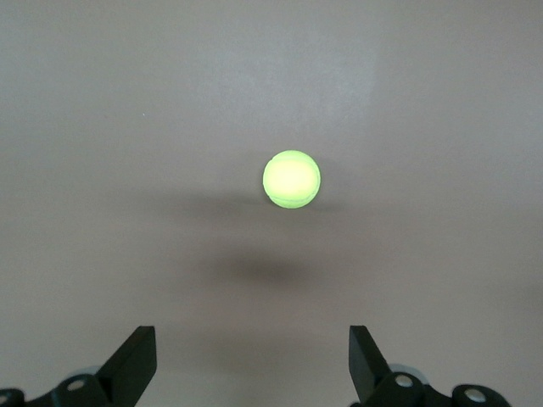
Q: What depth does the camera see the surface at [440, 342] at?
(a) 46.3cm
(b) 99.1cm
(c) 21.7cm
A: (a) 46.3cm
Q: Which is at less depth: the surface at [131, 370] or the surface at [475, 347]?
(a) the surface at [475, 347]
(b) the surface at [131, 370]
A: (b) the surface at [131, 370]
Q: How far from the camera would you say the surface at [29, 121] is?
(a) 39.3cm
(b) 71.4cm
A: (a) 39.3cm
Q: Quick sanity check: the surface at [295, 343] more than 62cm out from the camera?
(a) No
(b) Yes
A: (a) No
